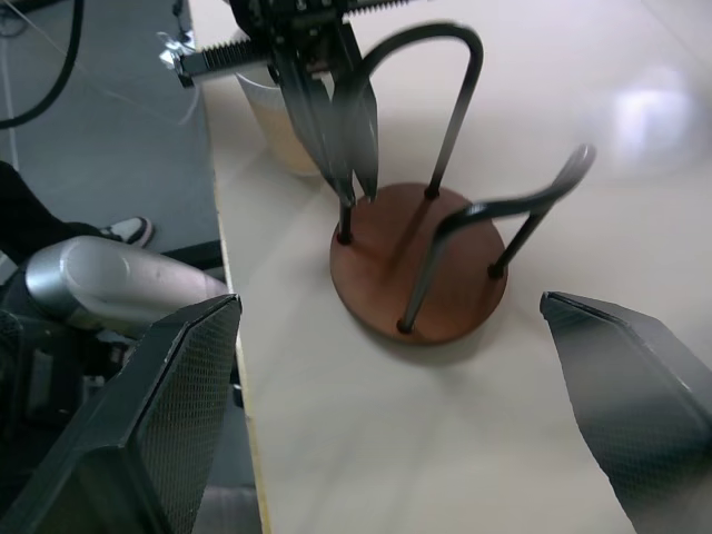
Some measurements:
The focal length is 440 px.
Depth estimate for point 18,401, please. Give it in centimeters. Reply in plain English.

Measured from the camera, point 18,401 is 31.2 cm away.

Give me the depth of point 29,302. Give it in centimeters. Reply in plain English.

Point 29,302 has a depth from the camera of 36.6 cm.

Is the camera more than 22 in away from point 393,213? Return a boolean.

false

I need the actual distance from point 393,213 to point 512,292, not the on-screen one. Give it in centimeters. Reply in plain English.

The 3D distance between point 393,213 and point 512,292 comes to 8.9 cm.

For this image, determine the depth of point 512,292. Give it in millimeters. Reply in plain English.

The estimated depth of point 512,292 from the camera is 266 mm.

